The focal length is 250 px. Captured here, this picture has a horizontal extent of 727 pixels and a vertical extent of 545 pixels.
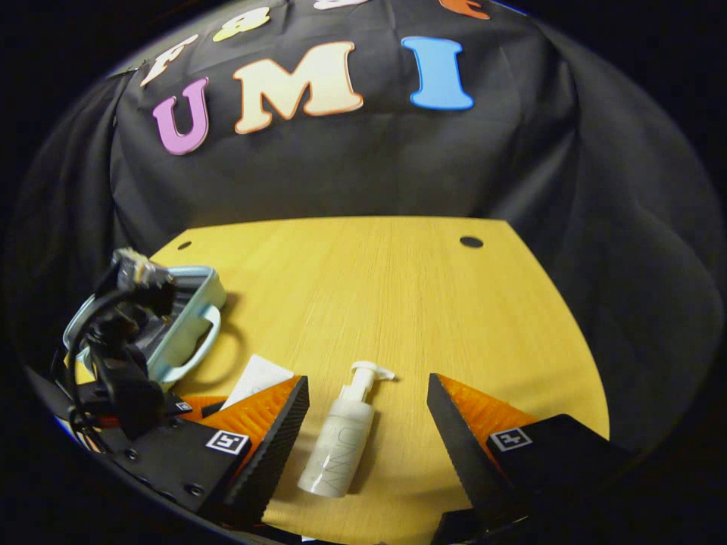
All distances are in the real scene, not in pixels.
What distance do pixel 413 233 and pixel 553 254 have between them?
59.9cm

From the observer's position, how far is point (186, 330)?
283mm

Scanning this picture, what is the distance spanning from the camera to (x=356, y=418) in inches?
7.75

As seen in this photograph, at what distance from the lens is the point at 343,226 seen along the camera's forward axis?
65.5 centimetres

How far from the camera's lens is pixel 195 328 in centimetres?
30.5

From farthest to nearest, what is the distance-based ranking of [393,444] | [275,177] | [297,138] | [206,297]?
[275,177] > [297,138] > [206,297] > [393,444]

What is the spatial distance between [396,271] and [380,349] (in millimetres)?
197

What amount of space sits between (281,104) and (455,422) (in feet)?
2.592

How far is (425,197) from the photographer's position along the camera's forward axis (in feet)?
2.183

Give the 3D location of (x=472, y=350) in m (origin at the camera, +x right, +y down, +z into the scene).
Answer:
(0.151, 0.121, 0.295)

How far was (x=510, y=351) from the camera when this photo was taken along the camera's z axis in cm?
28.1

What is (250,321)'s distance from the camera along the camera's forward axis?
0.370 m

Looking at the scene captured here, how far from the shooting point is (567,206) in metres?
0.570

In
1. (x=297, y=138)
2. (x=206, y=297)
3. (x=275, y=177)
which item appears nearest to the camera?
(x=206, y=297)

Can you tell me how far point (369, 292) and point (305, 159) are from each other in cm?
48.6

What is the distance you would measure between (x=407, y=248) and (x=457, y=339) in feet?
0.917

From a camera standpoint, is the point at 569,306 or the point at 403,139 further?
the point at 569,306

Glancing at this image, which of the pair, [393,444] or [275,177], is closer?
[393,444]

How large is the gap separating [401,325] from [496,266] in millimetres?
266

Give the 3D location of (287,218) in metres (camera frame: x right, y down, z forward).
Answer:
(-0.246, -0.200, 0.741)

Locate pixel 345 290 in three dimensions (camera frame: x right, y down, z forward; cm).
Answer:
(-3.1, 3.6, 42.6)

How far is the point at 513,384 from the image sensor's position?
0.236 meters

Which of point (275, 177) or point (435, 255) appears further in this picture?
point (275, 177)
